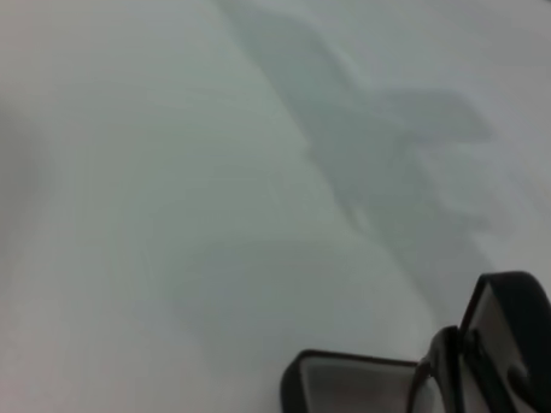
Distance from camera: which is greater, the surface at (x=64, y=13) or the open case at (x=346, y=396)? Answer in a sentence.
The surface at (x=64, y=13) lies farther out.
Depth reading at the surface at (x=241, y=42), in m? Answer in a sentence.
The camera is 0.385 m from the surface at (x=241, y=42).
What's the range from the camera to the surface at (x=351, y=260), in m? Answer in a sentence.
The camera is 0.311 m from the surface at (x=351, y=260).
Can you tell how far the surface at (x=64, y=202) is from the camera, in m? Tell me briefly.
Somewhere near 0.260 m.
